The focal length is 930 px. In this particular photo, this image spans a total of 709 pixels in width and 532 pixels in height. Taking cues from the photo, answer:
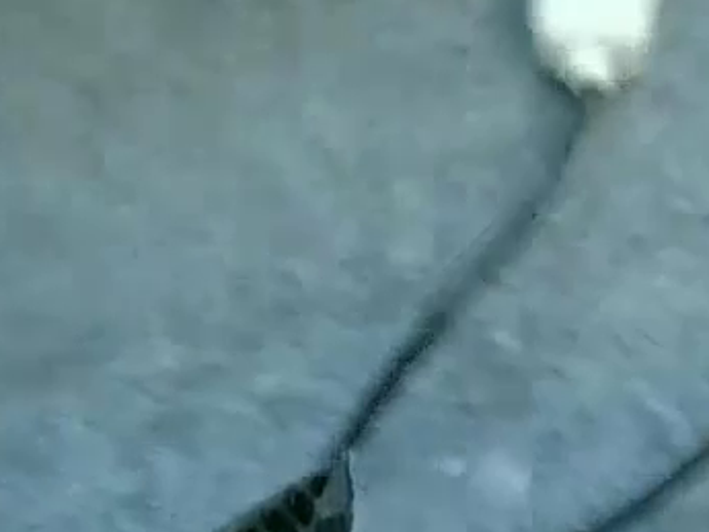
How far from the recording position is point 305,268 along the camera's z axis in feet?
0.82

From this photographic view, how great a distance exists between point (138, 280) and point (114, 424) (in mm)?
40

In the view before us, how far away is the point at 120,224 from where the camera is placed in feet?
0.88

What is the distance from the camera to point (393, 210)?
252mm

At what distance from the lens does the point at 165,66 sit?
0.28 m

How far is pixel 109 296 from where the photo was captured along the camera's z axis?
10.27 inches

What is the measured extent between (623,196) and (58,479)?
16.5cm

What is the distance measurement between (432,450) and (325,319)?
45 millimetres

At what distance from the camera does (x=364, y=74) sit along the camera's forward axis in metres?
0.27

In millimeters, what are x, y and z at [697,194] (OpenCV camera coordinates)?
(87, -18, 235)

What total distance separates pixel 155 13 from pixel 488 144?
4.35 inches

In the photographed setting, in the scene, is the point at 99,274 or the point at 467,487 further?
the point at 99,274

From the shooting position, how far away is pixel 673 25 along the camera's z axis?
252 mm

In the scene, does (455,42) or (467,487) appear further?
(455,42)

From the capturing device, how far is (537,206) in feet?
0.80

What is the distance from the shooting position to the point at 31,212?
0.902 ft

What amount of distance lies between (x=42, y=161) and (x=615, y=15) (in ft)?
0.54

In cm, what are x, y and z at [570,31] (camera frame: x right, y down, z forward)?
(5.5, -5.9, 24.0)

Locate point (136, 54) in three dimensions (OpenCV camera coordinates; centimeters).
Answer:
(-6.4, -6.2, 28.6)
